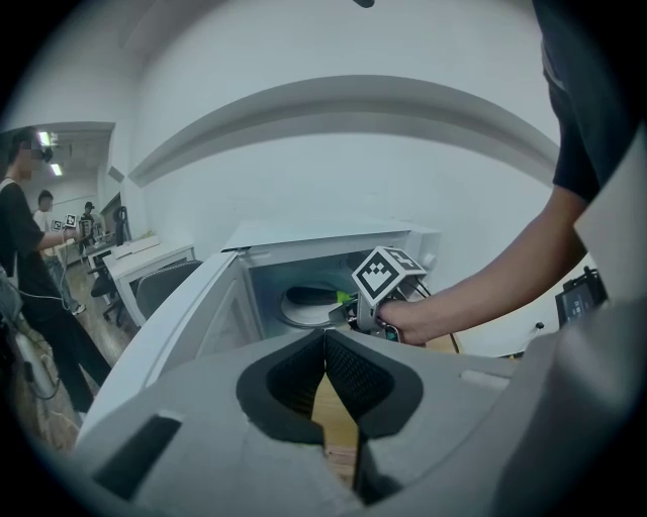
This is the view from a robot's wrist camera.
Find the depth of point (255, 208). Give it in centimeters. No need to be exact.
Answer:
73cm
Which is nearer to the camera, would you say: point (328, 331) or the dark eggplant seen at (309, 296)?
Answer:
point (328, 331)
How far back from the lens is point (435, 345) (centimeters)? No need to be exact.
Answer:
33cm
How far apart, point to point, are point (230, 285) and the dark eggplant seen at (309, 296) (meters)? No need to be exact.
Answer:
0.26m
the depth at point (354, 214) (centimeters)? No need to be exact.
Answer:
63cm
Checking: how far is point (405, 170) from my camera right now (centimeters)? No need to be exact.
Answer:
51cm
